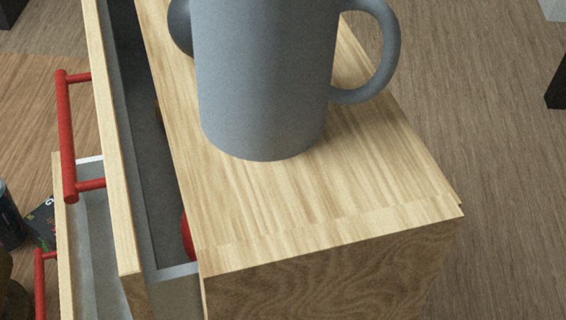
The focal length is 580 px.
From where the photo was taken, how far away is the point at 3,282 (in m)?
0.748

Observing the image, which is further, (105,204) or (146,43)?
(105,204)

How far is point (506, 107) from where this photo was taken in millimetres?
2433

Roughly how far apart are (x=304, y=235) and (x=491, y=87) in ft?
7.890

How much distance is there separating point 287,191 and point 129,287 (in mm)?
105

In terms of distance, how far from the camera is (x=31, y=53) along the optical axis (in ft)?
8.337

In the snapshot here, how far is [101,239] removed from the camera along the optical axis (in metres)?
0.744

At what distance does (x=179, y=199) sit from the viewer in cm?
48.3

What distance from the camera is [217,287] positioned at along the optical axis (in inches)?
12.14

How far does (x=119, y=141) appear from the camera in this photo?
38.8 cm

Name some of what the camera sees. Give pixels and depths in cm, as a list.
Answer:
- mug [276, 71]: 30.2 cm

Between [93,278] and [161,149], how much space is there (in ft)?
0.887

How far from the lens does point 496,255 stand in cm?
193.0

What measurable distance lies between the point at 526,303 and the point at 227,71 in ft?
5.820

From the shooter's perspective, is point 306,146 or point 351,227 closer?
point 351,227

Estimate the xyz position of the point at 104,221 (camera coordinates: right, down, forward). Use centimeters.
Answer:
(-23.5, 8.1, 76.4)

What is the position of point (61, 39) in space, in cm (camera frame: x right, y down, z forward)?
(-100.2, -54.4, 261.4)

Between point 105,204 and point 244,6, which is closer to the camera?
point 244,6
